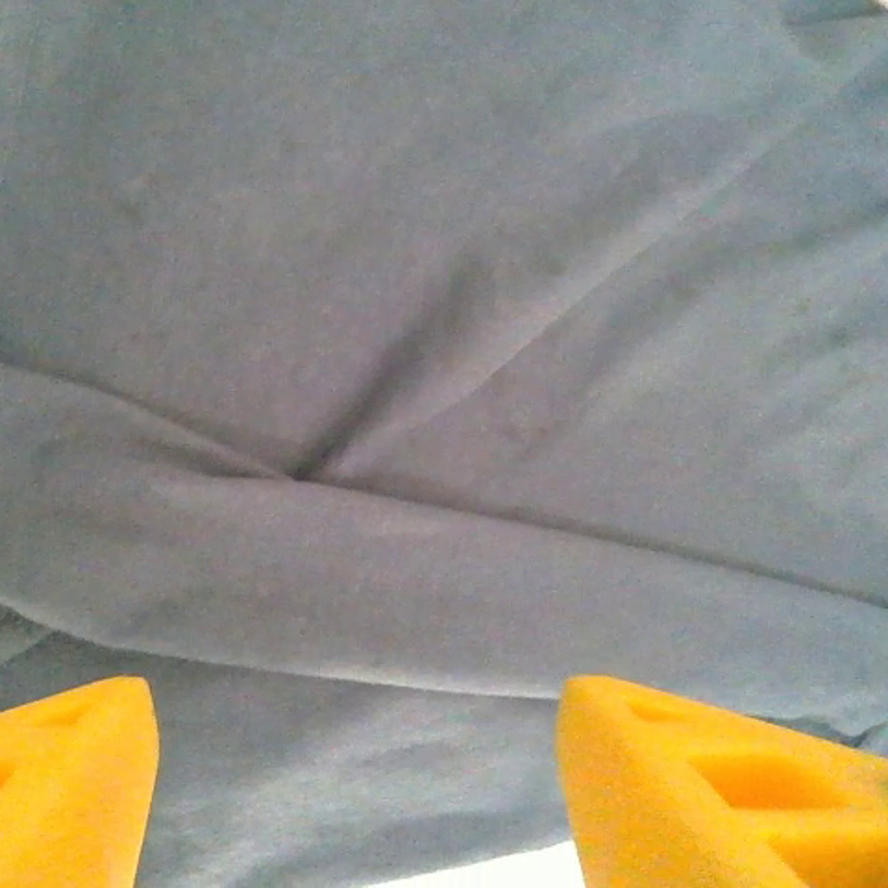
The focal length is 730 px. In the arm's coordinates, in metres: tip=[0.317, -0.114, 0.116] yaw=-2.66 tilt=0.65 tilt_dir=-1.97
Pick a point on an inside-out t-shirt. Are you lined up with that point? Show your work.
Inside-out t-shirt: at (363, 239)
Going straight down, the gripper lands at: (154, 571)
Offset right in the image ≈ 0.058 m
Offset up in the image ≈ 0.085 m
Image right, in the arm's axes = (cos(yaw), sin(yaw)) = (cos(-2.66), sin(-2.66)) = (-0.886, -0.463)
Image up, in the arm's axes = (-sin(yaw), cos(yaw)) = (0.463, -0.886)
Move = offset right · image right + offset up · image up = 0.058 · (-0.886, -0.463) + 0.085 · (0.463, -0.886) = (-0.012, -0.102) m
New position = tip + move = (0.317, -0.114) + (-0.012, -0.102) = (0.305, -0.216) m
Length of the move = √((-0.012)² + (-0.102)²) = 0.103 m
Lined up (within 0.02 m)? 0.103 ≥ 0.02, so no
